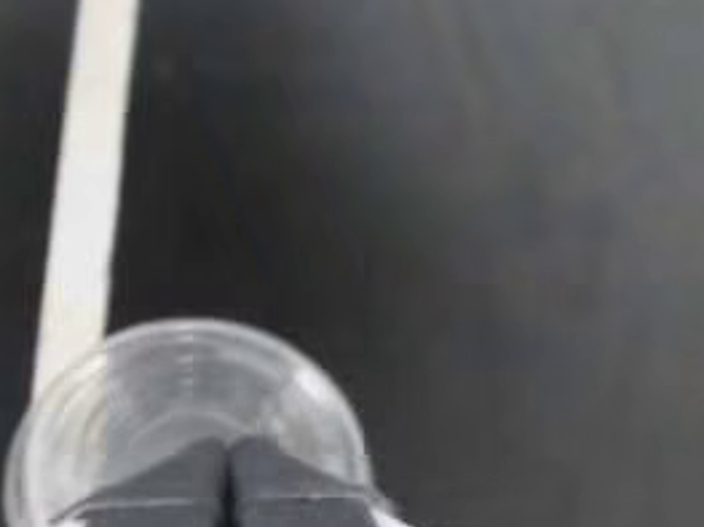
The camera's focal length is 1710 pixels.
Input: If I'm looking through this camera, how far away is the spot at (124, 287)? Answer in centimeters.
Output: 25.7
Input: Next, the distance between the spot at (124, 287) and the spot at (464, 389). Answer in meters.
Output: 0.053
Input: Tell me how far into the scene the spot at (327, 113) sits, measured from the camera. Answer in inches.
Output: 11.0
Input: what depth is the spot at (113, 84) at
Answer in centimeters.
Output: 27.6
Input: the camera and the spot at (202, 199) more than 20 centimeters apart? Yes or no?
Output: Yes.
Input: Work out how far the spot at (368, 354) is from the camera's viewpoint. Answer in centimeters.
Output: 25.8
